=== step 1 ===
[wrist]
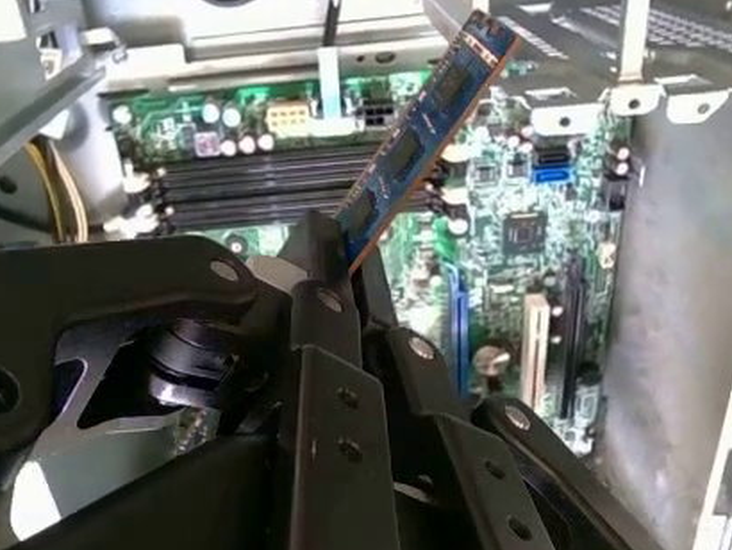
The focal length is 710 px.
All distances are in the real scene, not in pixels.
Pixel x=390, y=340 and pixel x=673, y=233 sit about 23.7 centimeters from each other.
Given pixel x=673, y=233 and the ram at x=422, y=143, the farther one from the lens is pixel x=673, y=233.
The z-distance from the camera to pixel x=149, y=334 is 10.2 centimeters.
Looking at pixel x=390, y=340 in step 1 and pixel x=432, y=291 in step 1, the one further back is pixel x=432, y=291 in step 1.
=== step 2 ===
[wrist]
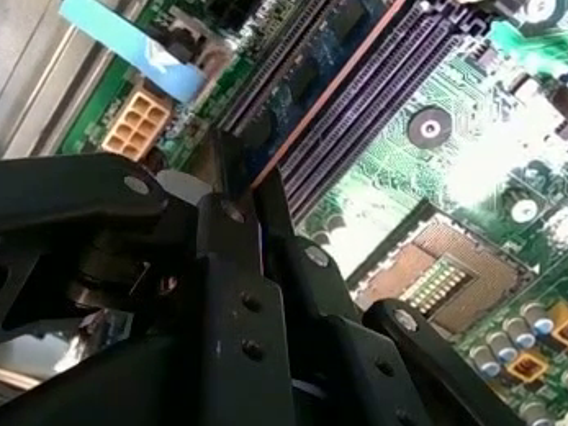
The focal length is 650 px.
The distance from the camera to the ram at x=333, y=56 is 16.0 centimeters.
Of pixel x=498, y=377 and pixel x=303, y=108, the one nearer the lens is pixel x=303, y=108.
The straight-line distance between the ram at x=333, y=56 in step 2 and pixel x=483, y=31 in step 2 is 3.4 centimeters.
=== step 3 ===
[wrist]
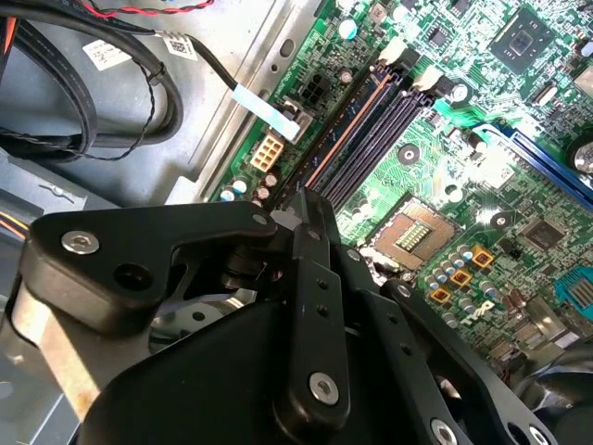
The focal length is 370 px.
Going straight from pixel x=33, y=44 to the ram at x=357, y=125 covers 14.5 centimeters.
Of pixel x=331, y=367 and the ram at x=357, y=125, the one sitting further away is the ram at x=357, y=125.
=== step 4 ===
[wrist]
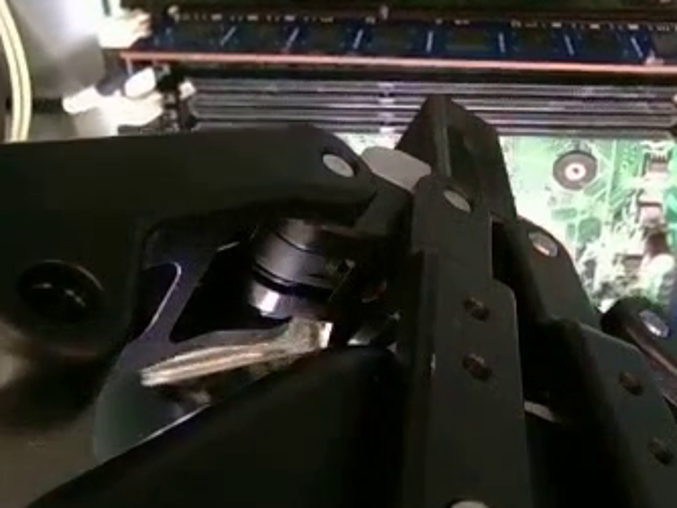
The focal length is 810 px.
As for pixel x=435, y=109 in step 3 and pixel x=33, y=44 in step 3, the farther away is pixel x=435, y=109 in step 3.
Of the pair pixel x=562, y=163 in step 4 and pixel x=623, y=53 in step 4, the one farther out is pixel x=562, y=163 in step 4.
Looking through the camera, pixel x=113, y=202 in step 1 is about 35.4 centimeters away.
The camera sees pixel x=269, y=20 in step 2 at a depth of 15.8 centimeters.
